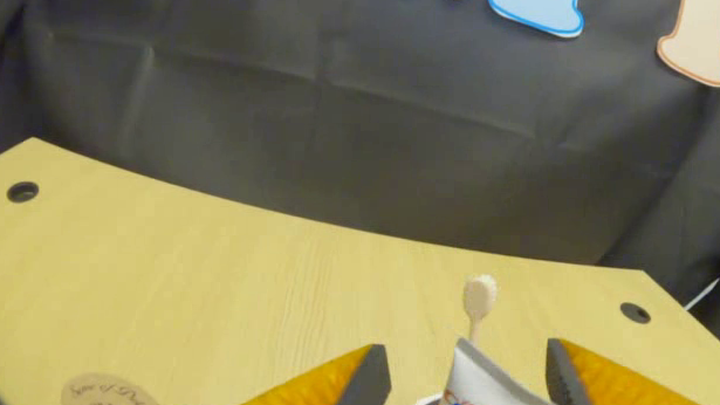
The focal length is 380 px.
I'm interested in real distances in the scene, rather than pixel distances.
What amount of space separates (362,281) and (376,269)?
39 millimetres

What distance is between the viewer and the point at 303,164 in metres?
0.65

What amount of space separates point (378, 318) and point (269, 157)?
382mm

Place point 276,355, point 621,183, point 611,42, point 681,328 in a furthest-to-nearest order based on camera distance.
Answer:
point 621,183 > point 611,42 > point 681,328 > point 276,355

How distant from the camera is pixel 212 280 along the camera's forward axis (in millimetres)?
408

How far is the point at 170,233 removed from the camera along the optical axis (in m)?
0.46

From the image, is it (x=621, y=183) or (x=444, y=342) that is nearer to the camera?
(x=444, y=342)

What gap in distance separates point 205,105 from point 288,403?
63.8cm

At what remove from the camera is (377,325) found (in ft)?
1.30

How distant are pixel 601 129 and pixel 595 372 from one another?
62.6 cm

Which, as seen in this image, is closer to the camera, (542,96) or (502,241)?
(542,96)

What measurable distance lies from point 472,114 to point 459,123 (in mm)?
29

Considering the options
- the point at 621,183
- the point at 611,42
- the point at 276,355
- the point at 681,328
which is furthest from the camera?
the point at 621,183

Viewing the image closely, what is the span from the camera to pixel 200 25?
57.5cm

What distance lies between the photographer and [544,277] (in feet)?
1.80

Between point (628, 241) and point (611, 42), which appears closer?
point (611, 42)

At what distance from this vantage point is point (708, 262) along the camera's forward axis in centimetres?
63.6

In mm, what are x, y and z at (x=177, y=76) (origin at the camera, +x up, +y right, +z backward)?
(246, -360, -608)

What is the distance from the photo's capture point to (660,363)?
342mm

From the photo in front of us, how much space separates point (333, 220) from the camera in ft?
2.25

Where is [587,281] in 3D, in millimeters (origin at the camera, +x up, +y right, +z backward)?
(-167, 384, -554)

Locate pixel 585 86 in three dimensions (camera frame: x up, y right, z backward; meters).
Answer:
(0.236, 0.387, -0.542)

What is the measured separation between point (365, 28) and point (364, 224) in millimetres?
385
